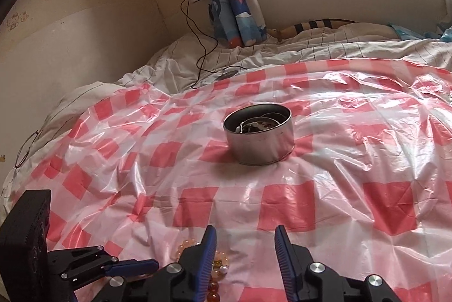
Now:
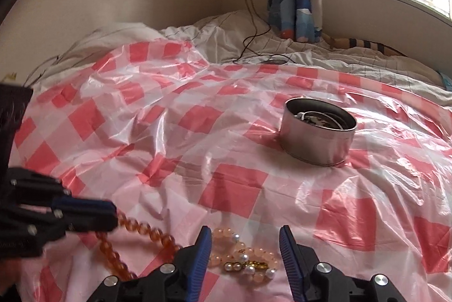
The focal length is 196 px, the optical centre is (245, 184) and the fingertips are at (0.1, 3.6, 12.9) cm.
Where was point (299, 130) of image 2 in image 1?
[238, 141]
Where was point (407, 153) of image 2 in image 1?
[355, 121]
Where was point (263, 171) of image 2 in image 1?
[214, 186]
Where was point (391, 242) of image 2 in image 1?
[331, 217]
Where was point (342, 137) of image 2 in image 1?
[278, 133]
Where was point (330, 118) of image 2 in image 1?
[268, 118]
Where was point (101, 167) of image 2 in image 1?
[100, 217]
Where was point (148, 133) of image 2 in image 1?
[128, 179]
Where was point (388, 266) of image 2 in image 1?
[330, 241]
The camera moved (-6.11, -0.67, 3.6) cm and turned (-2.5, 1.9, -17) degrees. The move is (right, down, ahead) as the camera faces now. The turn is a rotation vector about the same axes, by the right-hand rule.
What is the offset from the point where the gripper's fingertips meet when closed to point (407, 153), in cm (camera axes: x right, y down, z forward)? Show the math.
Same point in image 1: (355, 121)
Lens distortion: too large to triangulate
Depth by eye ≈ 20.8 cm
Right of the camera ≈ 23.3 cm
Down from the camera ≈ -4.5 cm
From the fingertips = (right, down, depth) - fingertips = (23.3, -4.5, 20.8) - (0.1, 3.6, 12.9) = (23.2, -8.1, 7.9) cm
Between the fingers? no
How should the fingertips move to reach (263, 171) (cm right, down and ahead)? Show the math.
Same point in image 1: (214, 186)
Lens distortion: small
With the camera's turn undone = (214, 186) rotated by (2.5, -1.9, 17) degrees = (209, 167)
Shift in x = 209 - 263 = -54 px
Pixels from centre = 209 - 245 = -36 px
Depth = (focal length · move right - pixels from centre · move ahead) / shift = (196 · (-6.11) - (-36) · 3.6) / (-54) = (-1197.56 - (-129.6)) / (-54) = -1067.96 / (-54) = 19.8 cm
Right of the camera = (x - centre x) · depth / focal length = (263 - 245) · 19.8 / 196 = 1.8 cm
Down from the camera = (y - centre y) · depth / focal length = (171 - 184) · 19.8 / 196 = -1.3 cm
From the fingertips = (right, down, depth) - fingertips = (1.8, -1.3, 19.8) - (0.1, 3.6, 12.9) = (1.7, -4.9, 6.9) cm
Between the fingers? no
